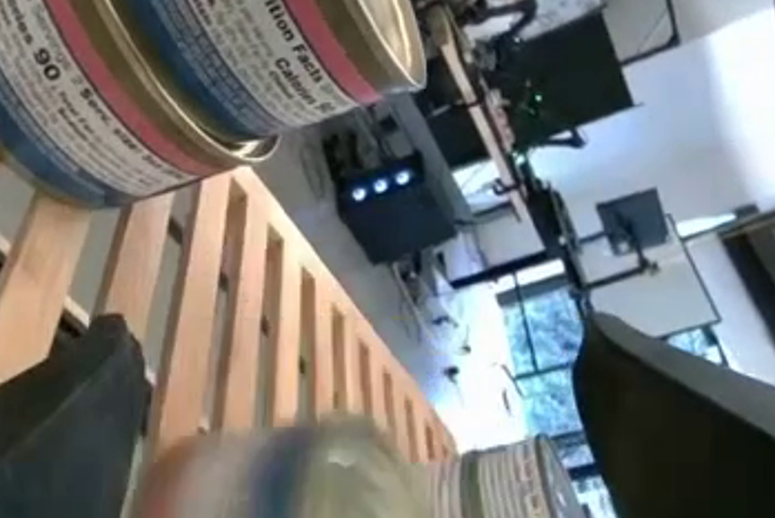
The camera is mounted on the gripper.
(1) Before approaching the tin at pixel x=78, y=118, how far must I move horizontally and vertically to be lined up?
a. 5.9 centimetres right and 2.3 centimetres up b. 5.9 centimetres right and 2.3 centimetres down c. 5.9 centimetres left and 2.3 centimetres down d. 5.9 centimetres left and 2.3 centimetres up
Solution: d
(2) Still short of the tin at pixel x=78, y=118 after the jaws advance 3 centimetres straight ahead?
a. Yes b. No
Solution: a
